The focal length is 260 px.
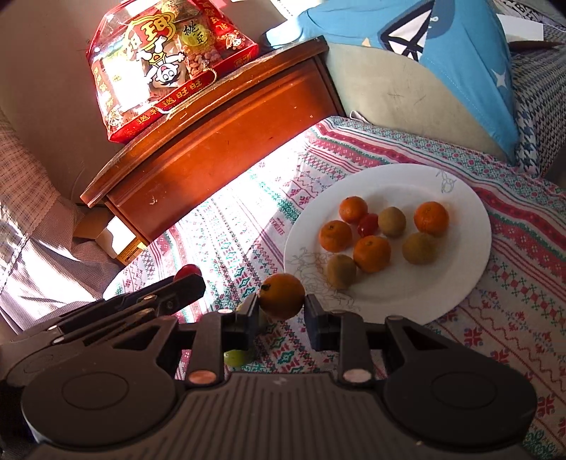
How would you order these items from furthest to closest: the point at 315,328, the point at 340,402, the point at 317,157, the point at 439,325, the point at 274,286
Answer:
1. the point at 317,157
2. the point at 439,325
3. the point at 274,286
4. the point at 315,328
5. the point at 340,402

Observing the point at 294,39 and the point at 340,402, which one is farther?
the point at 294,39

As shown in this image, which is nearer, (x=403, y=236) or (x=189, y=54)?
(x=403, y=236)

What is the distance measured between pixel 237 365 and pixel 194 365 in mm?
163

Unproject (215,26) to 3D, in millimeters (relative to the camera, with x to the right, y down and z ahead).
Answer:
(-138, -458, 424)

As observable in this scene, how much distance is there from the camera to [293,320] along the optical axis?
0.741ft

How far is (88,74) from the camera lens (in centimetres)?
50.2

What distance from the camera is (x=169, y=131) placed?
0.348 meters

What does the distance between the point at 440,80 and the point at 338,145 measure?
0.194 metres

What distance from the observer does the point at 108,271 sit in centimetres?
54.1

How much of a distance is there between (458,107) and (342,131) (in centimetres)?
21.3

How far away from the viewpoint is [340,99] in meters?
0.445

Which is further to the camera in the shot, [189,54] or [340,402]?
[189,54]

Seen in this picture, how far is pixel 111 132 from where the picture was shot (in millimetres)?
480

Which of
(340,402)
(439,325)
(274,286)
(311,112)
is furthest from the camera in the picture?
(311,112)

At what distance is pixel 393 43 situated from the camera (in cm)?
23.7

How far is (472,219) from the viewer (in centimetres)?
18.7

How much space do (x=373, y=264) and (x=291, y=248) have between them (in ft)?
0.305

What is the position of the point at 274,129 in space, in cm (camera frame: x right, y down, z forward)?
(-0.8, -18.6, 42.6)

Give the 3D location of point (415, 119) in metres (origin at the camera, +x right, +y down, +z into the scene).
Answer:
(0.192, -0.166, 0.308)

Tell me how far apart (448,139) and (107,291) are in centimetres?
61.0

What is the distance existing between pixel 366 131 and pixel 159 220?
375 millimetres

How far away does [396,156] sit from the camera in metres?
0.303
